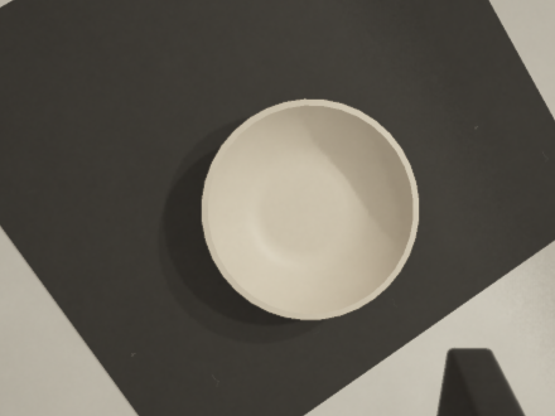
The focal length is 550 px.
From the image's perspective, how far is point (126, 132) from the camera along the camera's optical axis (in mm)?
286

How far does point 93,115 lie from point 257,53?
90mm

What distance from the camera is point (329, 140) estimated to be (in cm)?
28.7

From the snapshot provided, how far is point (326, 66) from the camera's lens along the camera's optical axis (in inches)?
11.68

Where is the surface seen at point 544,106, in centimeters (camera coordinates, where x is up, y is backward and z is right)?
(5.9, -31.1, 15.4)

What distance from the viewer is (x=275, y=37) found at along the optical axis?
0.29 m

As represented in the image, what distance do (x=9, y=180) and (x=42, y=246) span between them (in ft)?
0.12

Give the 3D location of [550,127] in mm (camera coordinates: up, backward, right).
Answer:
(47, -312, 159)

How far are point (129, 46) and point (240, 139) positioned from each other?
0.08 m

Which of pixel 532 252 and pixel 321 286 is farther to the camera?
pixel 532 252

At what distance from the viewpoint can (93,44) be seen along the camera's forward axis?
0.931ft

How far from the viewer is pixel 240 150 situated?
0.27 m

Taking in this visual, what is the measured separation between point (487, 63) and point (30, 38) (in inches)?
9.55

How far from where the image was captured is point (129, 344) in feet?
0.95

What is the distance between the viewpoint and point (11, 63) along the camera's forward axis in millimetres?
280

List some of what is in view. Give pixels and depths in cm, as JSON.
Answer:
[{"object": "bowl", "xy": [310, 209], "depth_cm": 29.3}]
